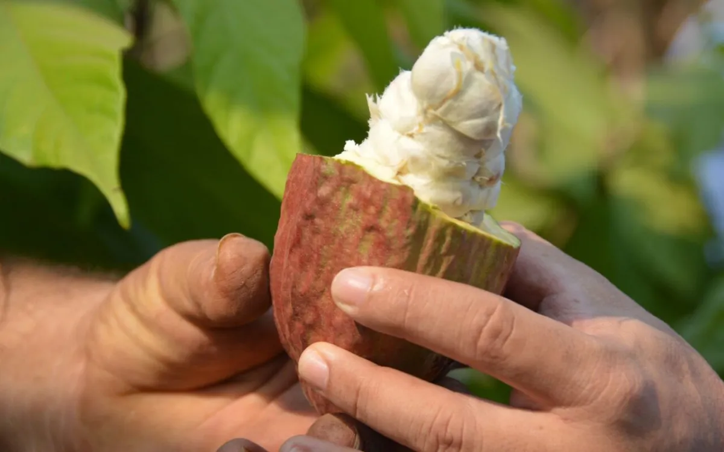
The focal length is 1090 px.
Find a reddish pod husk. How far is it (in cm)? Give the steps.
Pixel: (368, 236)
Endpoints: (272, 256), (511, 264)
Size in pixels = √((511 - 272)² + (264 - 256)²) = 239 px
Real size ≈ 8.3 cm
Depth = focal length · real size / size in pixels = 1090 · 8.3 / 239 = 37.9 cm
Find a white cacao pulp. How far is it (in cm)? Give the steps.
Pixel: (445, 123)
Endpoints: (416, 194), (485, 32)
Size in pixels = √((485 - 416)² + (194 - 32)²) = 176 px
Real size ≈ 6.1 cm
Depth = focal length · real size / size in pixels = 1090 · 6.1 / 176 = 37.8 cm
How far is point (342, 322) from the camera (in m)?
0.38
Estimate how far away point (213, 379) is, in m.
0.46
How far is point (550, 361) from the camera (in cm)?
36.9
